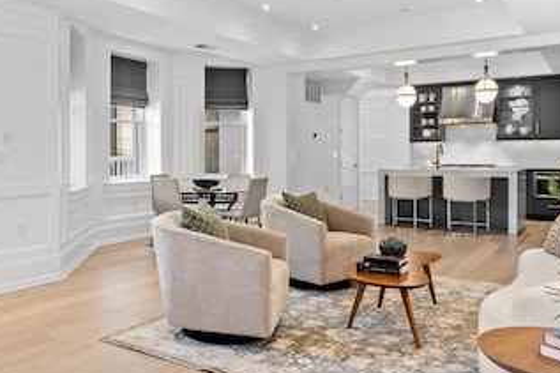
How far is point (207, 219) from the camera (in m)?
3.822
